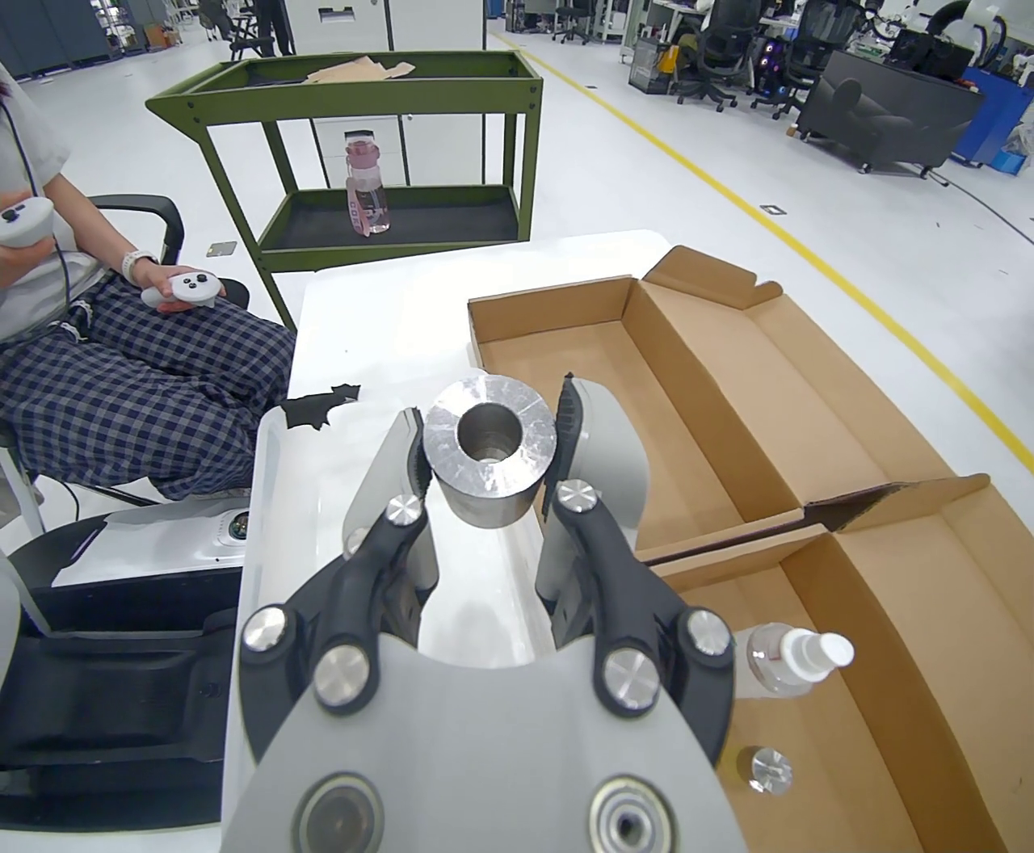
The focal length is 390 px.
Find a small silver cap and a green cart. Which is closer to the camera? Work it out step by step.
Small silver cap: at (767, 768), depth ~ 20.8 cm
Green cart: at (367, 102), depth ~ 65.4 cm
Compare the depths: 20.8 < 65.4
Closer to the camera: small silver cap
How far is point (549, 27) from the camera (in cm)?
475.6
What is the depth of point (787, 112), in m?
3.04
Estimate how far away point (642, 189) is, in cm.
211.0
